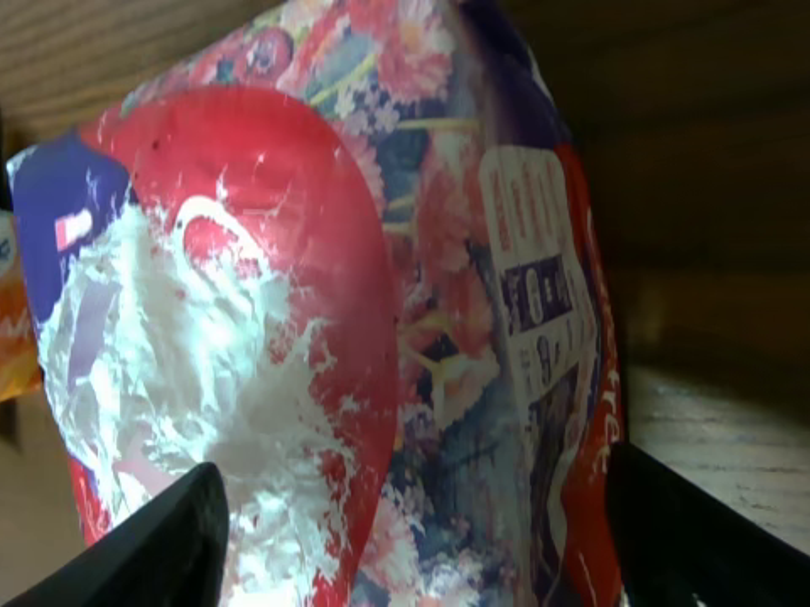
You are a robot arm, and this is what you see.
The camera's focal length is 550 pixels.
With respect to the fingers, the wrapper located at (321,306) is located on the left.
